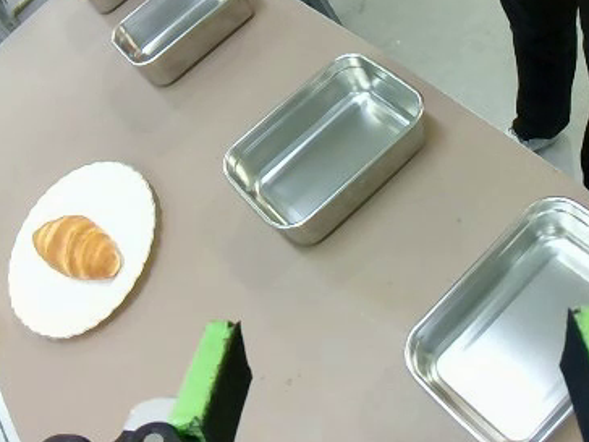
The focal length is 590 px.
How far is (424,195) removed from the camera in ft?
1.745

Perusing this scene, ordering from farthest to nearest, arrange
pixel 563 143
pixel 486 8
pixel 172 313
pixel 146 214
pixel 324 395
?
pixel 486 8 → pixel 563 143 → pixel 146 214 → pixel 172 313 → pixel 324 395

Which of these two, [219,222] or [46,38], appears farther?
[46,38]

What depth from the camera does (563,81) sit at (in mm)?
1240

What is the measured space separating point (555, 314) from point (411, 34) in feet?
5.171

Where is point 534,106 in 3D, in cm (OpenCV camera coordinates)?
(58.6, -27.8, 132.3)

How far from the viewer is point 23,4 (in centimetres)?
291.6

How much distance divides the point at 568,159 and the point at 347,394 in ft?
3.970

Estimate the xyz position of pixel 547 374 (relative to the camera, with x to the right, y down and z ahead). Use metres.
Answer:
(0.196, 0.126, 0.421)

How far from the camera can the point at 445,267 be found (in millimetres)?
491

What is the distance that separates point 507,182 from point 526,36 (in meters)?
0.771

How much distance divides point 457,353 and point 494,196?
0.148 m

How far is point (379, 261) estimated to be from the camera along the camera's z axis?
0.519 m

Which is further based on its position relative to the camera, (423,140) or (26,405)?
(26,405)

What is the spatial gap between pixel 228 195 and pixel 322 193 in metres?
0.106

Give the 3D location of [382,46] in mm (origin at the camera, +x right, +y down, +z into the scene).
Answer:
(287, -580, 1862)

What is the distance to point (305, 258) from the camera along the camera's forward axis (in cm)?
54.9

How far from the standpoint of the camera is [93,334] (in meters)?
0.601

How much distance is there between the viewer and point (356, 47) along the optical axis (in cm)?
65.0

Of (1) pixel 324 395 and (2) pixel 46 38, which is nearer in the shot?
(1) pixel 324 395

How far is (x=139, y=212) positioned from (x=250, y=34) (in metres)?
0.276

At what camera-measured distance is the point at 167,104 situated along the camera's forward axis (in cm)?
72.6

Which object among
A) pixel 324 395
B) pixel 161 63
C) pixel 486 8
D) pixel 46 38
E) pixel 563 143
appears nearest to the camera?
pixel 324 395
